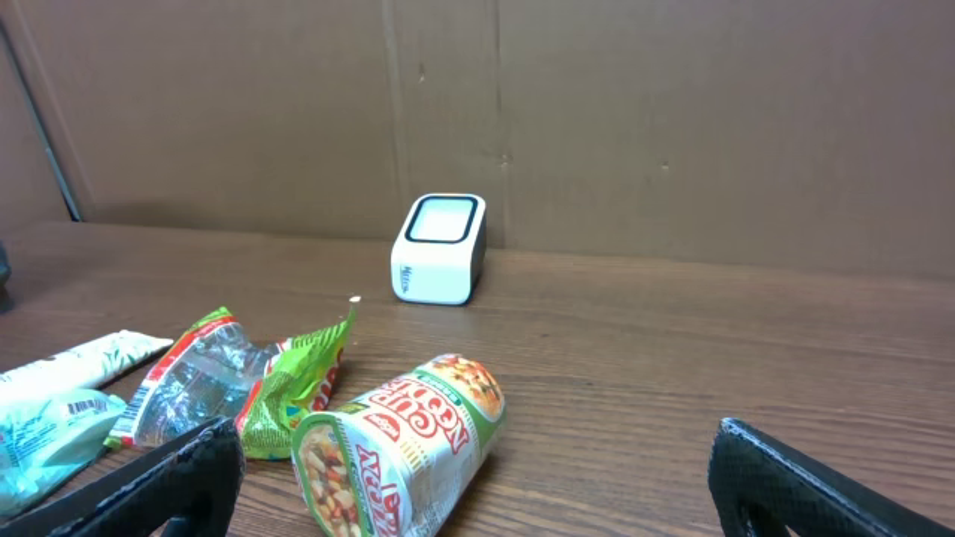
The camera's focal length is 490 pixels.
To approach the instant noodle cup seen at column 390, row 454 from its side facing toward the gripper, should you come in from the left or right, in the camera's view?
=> right
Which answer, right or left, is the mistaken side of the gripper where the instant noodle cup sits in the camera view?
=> right
